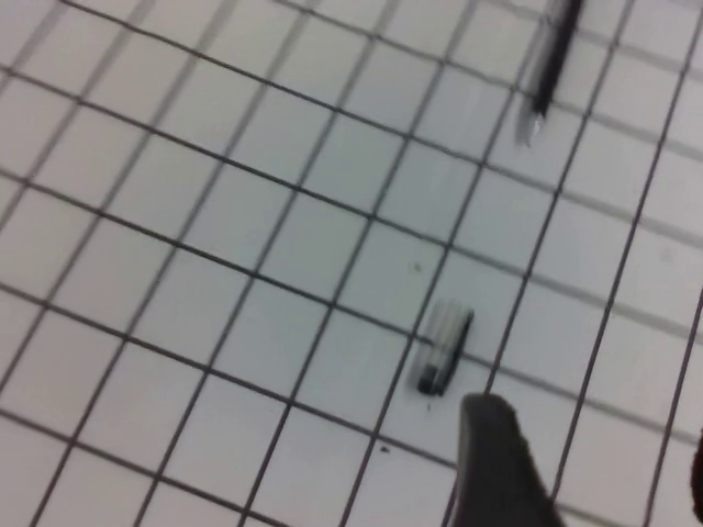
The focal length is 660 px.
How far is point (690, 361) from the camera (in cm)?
32.1
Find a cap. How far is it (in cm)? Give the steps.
Location: (442, 347)
Edge pixels: (425, 394), (456, 304)
Span in the image = sqrt((456 - 425)**2 + (394 - 304)**2) = 95 px
True span ~ 4.8 cm
Distance from the camera = focal length * true span / span in the image = 660 * 4.8 / 95 = 33.3 cm
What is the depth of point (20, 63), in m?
0.382
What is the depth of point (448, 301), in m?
0.333
